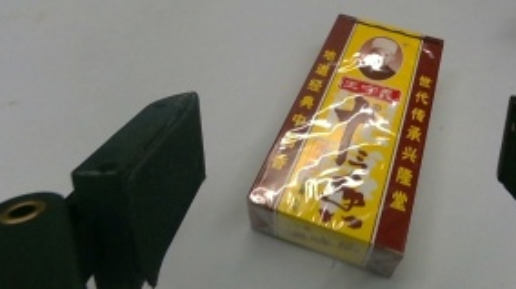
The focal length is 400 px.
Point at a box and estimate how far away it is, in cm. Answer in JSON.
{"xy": [335, 184], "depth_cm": 14.7}
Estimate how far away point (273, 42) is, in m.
0.234
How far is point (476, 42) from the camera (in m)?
0.244
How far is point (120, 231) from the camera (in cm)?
6.5
